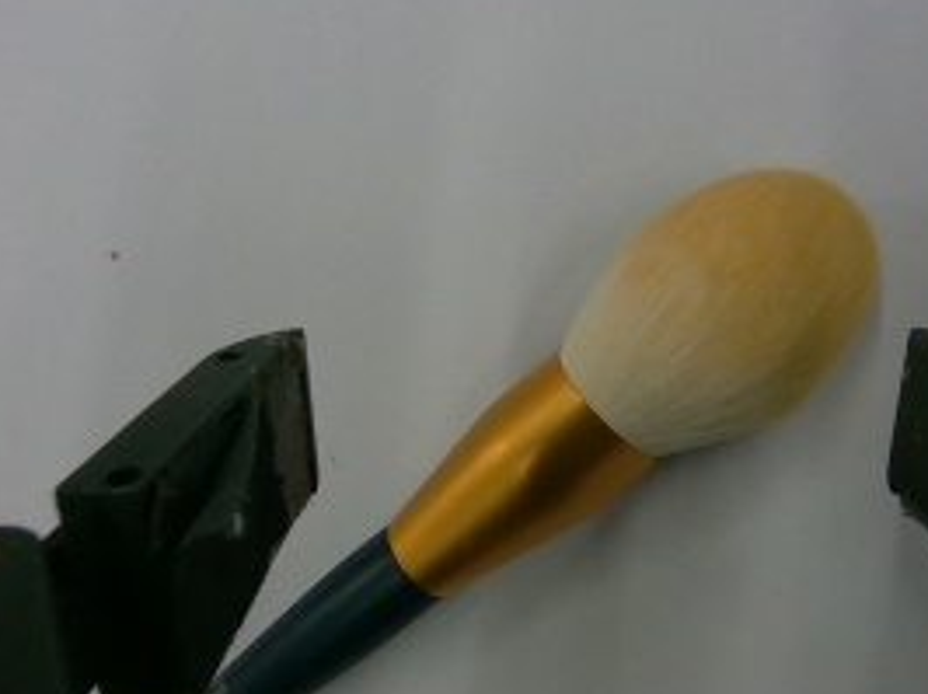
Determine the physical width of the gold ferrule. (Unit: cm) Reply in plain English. From the image, the width of the gold ferrule is estimated at 2 cm.
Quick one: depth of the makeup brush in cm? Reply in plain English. The makeup brush has a depth from the camera of 12 cm.
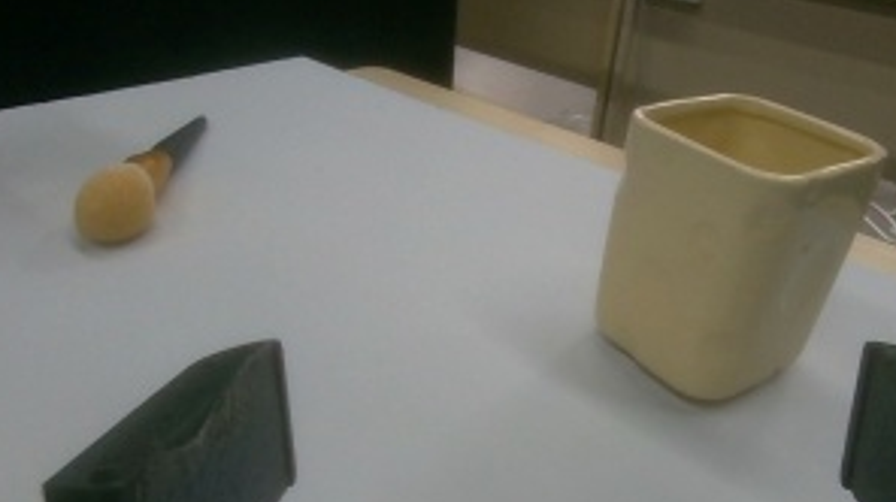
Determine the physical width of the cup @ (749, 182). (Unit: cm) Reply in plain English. From the image, the width of the cup @ (749, 182) is estimated at 10 cm.
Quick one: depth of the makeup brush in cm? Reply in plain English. The makeup brush has a depth from the camera of 35 cm.
